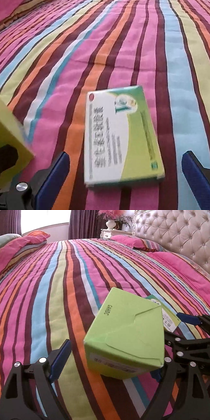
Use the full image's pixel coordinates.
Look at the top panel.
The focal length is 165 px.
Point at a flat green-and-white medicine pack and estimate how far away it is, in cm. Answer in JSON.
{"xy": [121, 139], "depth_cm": 11.4}
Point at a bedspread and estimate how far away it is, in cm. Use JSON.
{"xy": [191, 61], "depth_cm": 21.5}
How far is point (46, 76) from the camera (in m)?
0.20
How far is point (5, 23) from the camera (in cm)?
42.2
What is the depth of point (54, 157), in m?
0.13
